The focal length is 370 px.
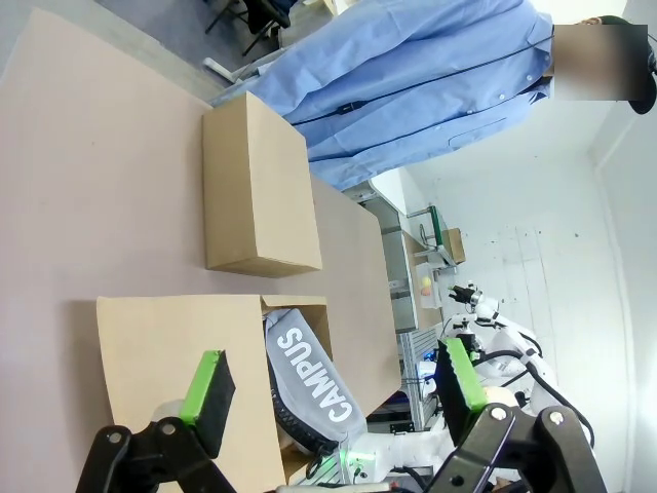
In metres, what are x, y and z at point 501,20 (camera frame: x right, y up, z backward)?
(0.339, 0.454, -0.573)

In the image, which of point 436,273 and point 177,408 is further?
point 436,273

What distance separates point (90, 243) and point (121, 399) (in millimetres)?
157

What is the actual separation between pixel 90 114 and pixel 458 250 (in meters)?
2.627

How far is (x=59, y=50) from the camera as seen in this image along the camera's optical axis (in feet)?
0.964

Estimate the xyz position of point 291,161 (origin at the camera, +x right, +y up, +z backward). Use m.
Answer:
(-0.058, 0.140, -0.567)

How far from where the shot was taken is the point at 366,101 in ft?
2.455

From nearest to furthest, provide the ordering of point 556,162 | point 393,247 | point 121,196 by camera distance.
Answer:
point 121,196, point 393,247, point 556,162

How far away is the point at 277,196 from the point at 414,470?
3.101ft

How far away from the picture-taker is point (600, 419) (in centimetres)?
291.2

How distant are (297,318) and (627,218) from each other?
13.040 feet

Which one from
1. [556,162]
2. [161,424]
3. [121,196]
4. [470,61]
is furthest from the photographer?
[556,162]

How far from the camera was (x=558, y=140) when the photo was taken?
10.517ft

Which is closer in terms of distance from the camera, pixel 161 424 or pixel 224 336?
pixel 161 424

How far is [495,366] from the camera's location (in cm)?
105.2

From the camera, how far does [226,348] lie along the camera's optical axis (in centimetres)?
37.2

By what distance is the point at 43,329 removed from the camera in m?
0.255

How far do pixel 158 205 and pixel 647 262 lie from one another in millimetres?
4052

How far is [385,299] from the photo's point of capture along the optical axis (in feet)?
3.833

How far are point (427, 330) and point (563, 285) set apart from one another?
2.057 meters

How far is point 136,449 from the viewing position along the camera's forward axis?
8.5 centimetres

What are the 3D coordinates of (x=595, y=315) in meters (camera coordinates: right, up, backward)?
(2.782, -0.663, -3.129)

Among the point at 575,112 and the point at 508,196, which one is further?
the point at 508,196
